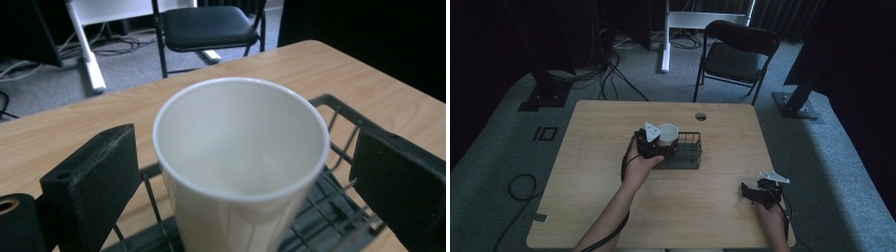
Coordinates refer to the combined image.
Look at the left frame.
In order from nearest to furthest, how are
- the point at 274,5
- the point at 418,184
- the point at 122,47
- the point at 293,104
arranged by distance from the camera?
the point at 418,184 < the point at 293,104 < the point at 122,47 < the point at 274,5

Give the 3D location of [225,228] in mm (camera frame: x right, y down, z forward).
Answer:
(1, 38, 91)

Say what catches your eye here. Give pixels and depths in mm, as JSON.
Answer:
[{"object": "cup", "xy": [238, 165], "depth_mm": 153}]

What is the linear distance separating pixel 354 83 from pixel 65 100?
1418 millimetres

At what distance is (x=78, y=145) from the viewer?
0.964ft

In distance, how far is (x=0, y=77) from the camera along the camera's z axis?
58.46 inches

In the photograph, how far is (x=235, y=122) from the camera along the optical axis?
14.1 cm

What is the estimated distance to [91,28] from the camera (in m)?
1.736

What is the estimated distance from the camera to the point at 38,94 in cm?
137.2

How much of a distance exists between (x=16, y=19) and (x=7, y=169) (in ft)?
4.467

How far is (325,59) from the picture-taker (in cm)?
46.4

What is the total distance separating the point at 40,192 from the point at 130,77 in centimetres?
135.6

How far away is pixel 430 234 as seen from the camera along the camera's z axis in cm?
6.4

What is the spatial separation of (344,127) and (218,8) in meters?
0.999

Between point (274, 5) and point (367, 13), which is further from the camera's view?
point (274, 5)

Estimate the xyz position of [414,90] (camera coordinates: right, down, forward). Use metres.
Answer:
(0.302, -0.056, 0.395)

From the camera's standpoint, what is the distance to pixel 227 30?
0.970 metres
